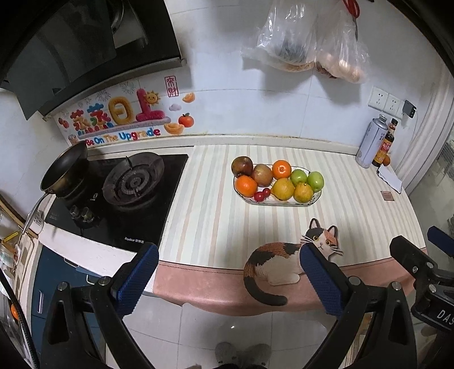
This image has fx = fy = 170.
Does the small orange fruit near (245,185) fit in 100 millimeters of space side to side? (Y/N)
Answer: Y
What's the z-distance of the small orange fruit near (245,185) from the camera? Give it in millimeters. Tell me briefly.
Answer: Looks like 478 millimeters.
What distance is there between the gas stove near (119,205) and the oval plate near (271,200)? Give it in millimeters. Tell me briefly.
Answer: Looks like 509 millimeters.
